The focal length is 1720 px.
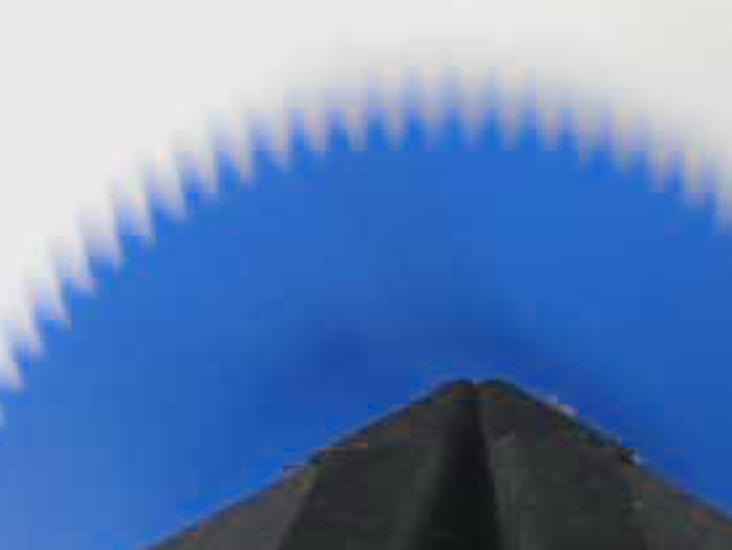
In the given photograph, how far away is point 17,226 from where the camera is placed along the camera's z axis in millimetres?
211

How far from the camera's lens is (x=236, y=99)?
209 millimetres

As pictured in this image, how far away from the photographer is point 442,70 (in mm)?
206

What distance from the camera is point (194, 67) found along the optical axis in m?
0.21

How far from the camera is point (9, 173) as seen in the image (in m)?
0.21

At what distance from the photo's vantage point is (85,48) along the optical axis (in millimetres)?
212

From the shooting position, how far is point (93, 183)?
0.689 feet

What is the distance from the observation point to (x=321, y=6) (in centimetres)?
20.9
